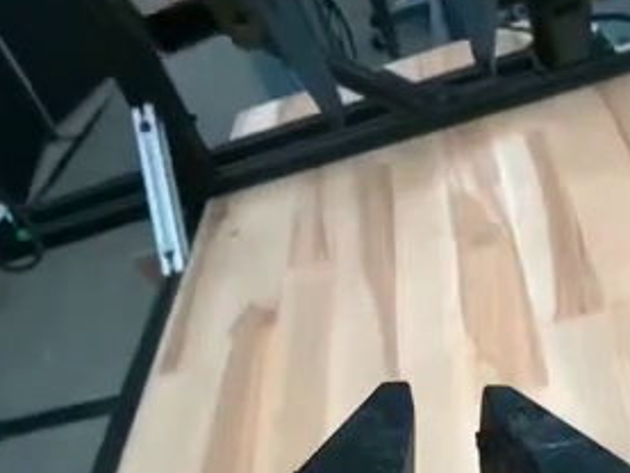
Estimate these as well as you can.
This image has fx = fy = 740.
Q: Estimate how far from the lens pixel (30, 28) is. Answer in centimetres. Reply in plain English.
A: It's 342 cm away.
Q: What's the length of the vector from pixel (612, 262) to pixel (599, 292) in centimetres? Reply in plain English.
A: Just about 3 cm.
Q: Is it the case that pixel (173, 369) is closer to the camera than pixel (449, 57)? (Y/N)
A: Y.
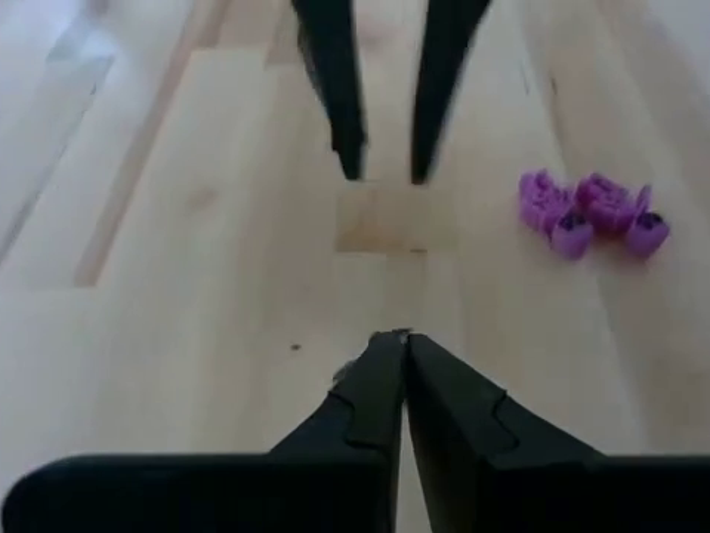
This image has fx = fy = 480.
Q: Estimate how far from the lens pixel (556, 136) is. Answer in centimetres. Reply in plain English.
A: It's 20 cm away.
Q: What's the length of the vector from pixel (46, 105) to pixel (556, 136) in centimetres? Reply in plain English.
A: Just about 25 cm.
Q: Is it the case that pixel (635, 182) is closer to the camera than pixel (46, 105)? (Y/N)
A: Y.
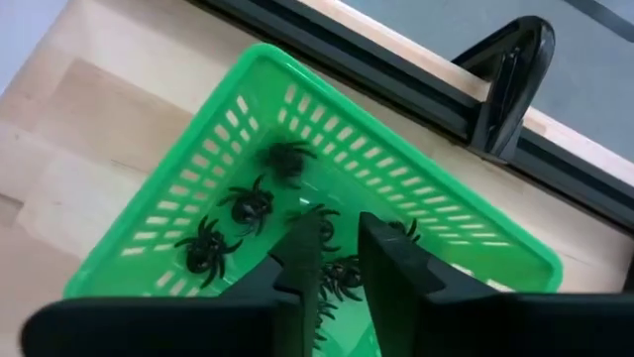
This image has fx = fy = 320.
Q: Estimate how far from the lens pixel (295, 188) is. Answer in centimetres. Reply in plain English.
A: It's 17 cm away.
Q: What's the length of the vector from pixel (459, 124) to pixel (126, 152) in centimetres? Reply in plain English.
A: Just about 17 cm.
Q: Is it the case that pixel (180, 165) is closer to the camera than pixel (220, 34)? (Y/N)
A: Y.
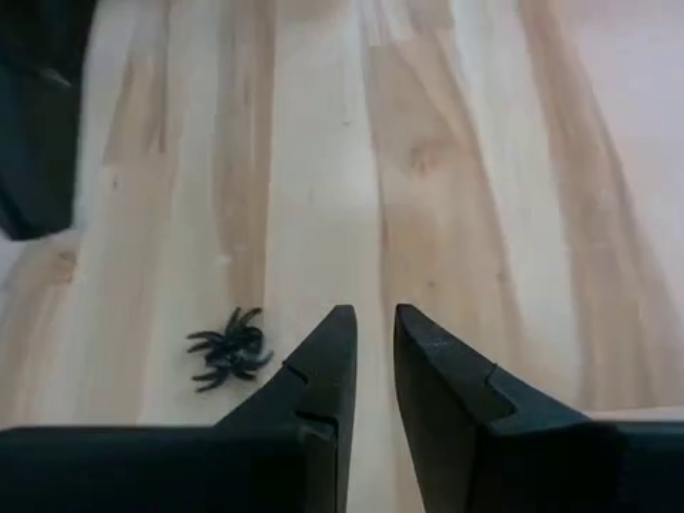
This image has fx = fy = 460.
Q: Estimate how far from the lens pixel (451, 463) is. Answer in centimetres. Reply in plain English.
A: It's 7 cm away.
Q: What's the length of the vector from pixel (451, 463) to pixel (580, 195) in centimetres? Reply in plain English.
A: Just about 12 cm.
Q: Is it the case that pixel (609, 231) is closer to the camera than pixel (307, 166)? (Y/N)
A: Y.
